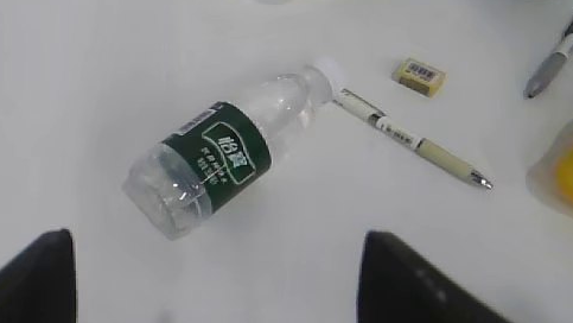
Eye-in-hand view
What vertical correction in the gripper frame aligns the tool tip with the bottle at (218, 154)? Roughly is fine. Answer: Down: 3in.
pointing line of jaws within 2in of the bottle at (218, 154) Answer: No.
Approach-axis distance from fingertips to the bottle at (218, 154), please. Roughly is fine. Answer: 9in.
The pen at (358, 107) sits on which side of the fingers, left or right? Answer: Right.
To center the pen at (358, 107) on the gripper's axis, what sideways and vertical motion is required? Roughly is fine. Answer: Right: 5in and down: 3in.
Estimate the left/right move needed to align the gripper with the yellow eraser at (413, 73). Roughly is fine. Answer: Right: 6in.
